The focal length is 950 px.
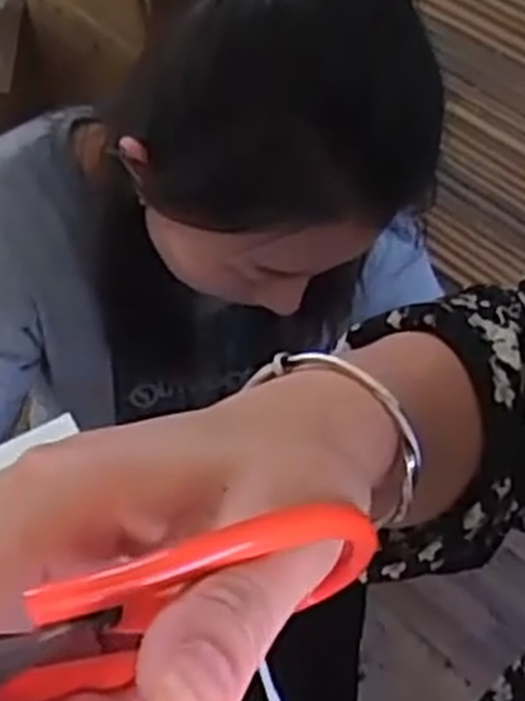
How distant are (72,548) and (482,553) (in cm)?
22.6

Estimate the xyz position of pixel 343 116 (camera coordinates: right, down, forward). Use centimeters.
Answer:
(4.5, -12.8, 51.9)

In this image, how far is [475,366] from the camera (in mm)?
363

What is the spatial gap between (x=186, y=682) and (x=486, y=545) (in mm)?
254

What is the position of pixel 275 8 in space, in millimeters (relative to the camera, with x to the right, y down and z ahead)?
(8, -187, 519)

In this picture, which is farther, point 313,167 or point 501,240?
point 501,240

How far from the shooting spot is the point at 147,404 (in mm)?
821

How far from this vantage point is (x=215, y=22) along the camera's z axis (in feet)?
1.71

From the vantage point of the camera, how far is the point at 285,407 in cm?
24.2

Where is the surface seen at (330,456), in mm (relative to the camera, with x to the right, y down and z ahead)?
(17, 26, 231)

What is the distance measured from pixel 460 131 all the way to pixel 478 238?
10.8 centimetres

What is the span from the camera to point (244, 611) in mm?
175

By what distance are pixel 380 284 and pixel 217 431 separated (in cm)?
60.4

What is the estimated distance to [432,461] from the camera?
35.8cm

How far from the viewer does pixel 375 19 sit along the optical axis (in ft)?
1.74

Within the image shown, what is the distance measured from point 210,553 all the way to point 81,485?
0.04 metres

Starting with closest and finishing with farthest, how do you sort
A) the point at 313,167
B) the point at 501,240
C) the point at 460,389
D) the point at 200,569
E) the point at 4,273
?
the point at 200,569
the point at 460,389
the point at 313,167
the point at 4,273
the point at 501,240

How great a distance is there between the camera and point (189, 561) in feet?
0.59

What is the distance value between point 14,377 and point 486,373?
490mm

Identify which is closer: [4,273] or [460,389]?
[460,389]

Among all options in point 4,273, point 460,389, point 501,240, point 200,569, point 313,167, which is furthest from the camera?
point 501,240

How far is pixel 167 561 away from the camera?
180mm
